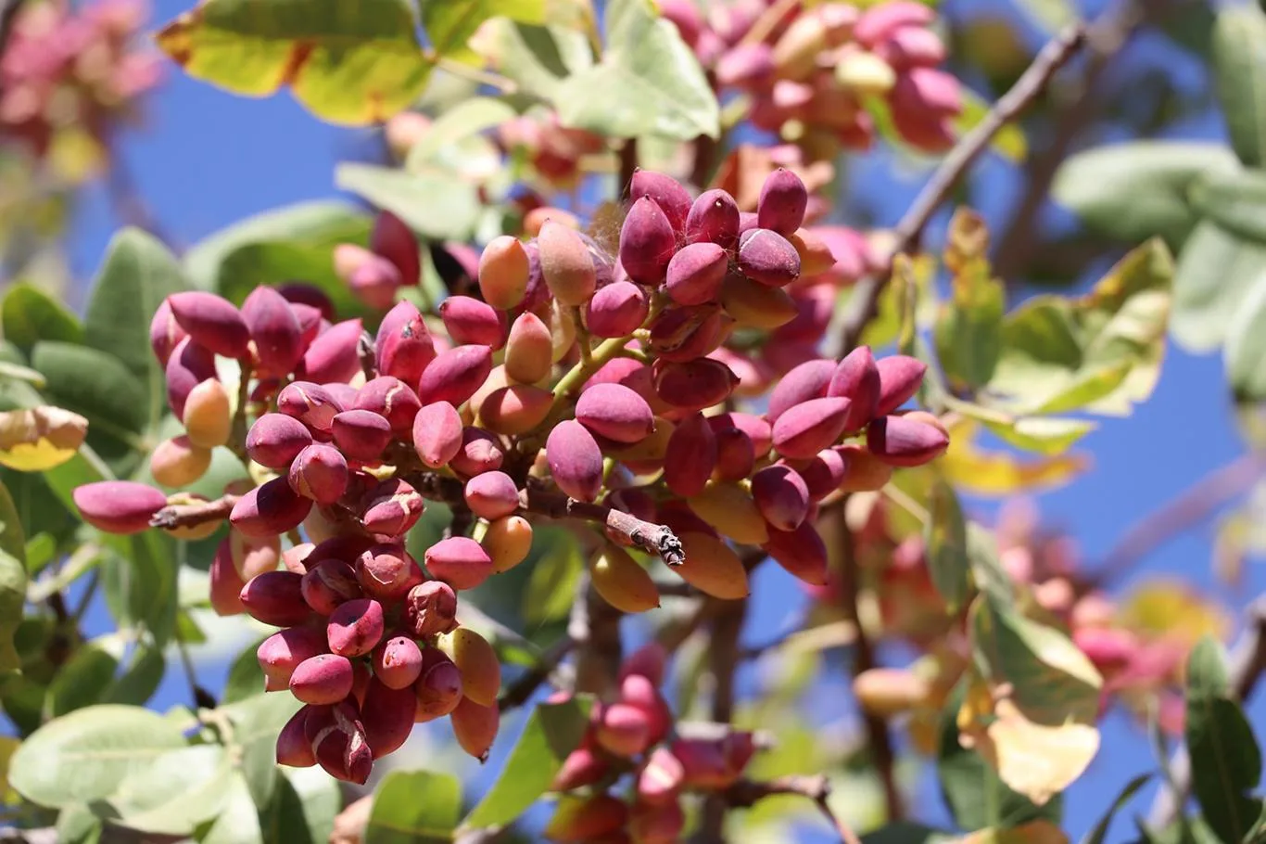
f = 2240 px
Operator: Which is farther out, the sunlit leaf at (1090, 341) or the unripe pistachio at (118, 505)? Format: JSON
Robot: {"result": "sunlit leaf"}
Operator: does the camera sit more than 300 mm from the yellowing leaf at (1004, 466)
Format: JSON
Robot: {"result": true}
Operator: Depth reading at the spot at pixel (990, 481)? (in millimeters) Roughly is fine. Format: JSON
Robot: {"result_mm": 692}
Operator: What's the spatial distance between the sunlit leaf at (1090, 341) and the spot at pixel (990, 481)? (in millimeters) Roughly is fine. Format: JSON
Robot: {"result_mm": 93}
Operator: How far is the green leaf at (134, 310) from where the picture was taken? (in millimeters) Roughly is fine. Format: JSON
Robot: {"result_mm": 578}
